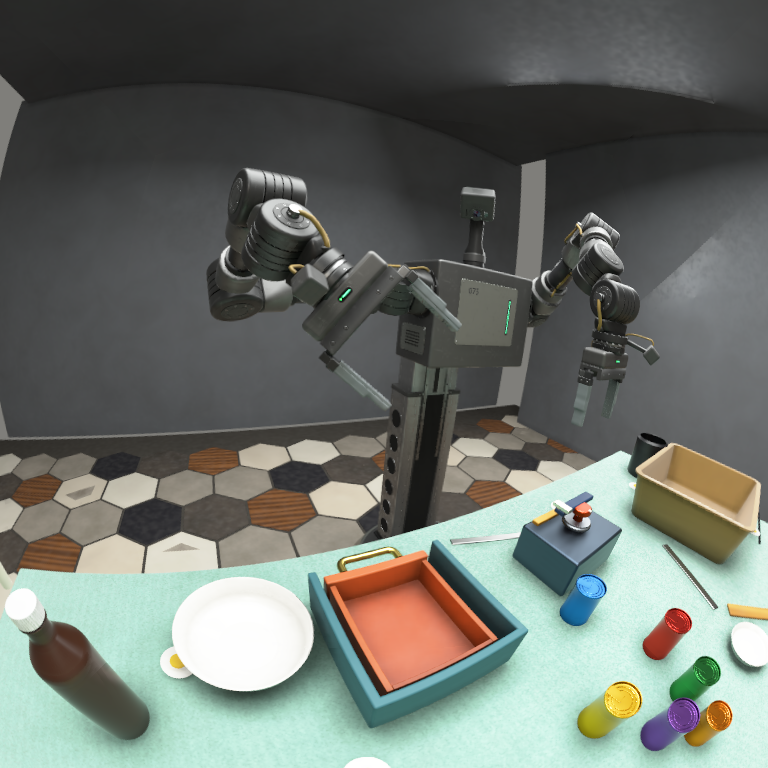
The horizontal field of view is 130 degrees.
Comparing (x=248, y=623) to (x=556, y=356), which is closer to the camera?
(x=248, y=623)

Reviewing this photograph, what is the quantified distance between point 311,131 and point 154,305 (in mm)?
1928

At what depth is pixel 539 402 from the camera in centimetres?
323.3

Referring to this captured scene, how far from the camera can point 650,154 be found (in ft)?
5.743

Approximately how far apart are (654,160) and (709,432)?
223.3 cm

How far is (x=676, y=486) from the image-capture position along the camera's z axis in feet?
2.431

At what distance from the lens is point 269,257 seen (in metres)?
0.324

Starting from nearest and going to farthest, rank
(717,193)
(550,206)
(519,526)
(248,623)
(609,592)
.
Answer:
1. (248,623)
2. (609,592)
3. (519,526)
4. (717,193)
5. (550,206)

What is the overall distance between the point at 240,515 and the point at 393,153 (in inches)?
124.02

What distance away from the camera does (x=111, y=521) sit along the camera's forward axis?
131.7 cm

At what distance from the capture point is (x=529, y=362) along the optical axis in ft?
10.938

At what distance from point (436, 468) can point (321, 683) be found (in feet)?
3.114

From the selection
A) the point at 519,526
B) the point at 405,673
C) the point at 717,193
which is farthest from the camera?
the point at 717,193

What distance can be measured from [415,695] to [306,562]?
31.5 centimetres

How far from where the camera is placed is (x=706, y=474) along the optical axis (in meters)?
0.673

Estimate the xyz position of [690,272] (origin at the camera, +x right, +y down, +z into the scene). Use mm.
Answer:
(2320, -844, 1716)

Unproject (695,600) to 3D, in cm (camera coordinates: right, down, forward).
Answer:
(58.6, 40.7, 34.5)

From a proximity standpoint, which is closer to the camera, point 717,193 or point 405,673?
point 405,673

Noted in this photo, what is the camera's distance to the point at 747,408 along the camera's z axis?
137.4 centimetres

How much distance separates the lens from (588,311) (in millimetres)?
2645

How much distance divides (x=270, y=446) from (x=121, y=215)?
87.14 inches

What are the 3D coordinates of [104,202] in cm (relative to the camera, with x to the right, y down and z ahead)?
(-215.5, -139.9, 170.8)

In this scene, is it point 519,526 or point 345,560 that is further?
point 519,526
